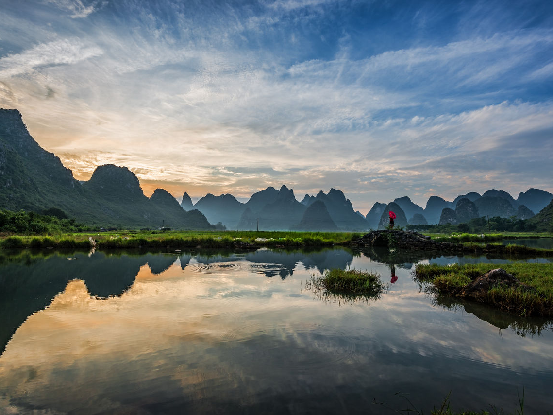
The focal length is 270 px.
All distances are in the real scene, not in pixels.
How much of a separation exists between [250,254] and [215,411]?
66.3 ft

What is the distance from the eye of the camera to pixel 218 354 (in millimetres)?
5169

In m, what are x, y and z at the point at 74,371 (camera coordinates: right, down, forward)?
(-3.40, 2.75, 4.48)

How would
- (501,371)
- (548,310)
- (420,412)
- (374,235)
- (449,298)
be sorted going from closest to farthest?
(420,412) < (501,371) < (548,310) < (449,298) < (374,235)

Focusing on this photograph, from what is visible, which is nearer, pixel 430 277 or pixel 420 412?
pixel 420 412

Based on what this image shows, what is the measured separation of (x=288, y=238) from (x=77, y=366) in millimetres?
30247

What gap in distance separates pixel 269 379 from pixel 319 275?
9982mm

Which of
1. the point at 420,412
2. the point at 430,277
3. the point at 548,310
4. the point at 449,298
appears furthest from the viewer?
the point at 430,277

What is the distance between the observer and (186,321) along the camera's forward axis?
7.03 metres

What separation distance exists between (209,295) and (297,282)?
4234 mm

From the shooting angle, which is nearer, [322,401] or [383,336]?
[322,401]

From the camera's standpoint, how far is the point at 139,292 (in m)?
10.1

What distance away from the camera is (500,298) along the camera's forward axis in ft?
28.9

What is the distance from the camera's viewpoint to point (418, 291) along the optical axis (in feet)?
36.5

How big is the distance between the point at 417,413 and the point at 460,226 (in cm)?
9007

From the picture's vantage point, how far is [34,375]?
4.37 meters

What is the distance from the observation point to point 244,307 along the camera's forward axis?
833 centimetres

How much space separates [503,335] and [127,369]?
8140 mm

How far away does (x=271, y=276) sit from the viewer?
1358 centimetres

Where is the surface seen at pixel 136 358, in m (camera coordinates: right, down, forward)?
(-2.57, 2.78, 4.92)

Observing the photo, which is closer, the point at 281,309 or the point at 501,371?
the point at 501,371

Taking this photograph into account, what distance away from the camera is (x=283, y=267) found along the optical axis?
54.1ft

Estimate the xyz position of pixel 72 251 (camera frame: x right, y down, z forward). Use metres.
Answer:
(-17.94, 3.94, 23.50)
